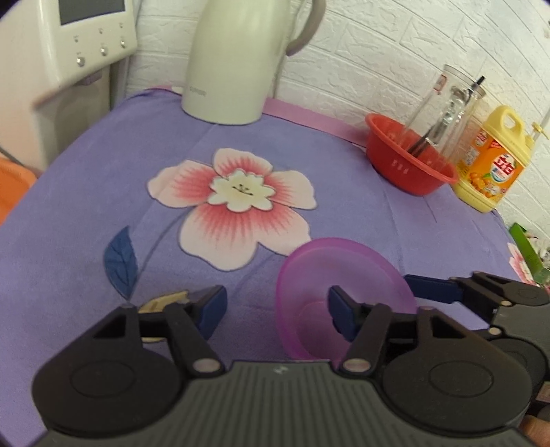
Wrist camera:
Prompt: Would you say the translucent purple bowl at pixel [343, 271] lies more than 70 mm from where the camera is?
A. No
B. Yes
Response: B

Prompt: Give me the depth of the yellow detergent bottle at pixel [491, 165].
A. 187 mm
B. 381 mm
Response: B

Prompt: how about point [213, 122], is it farther than 200 mm from the camera
A. Yes
B. No
Response: A

Prompt: Work out how far point [377, 222] is from the camera's viewpoint.
A. 539 mm
B. 282 mm
Response: B

Prompt: Give me the depth of point [466, 280].
A. 96 mm
B. 157 mm
C. 59 mm
Response: B

Prompt: If I'm looking through this camera, how far away is point [153, 214]?
A. 813 mm
B. 396 mm
C. 94 mm
D. 192 mm
Response: D

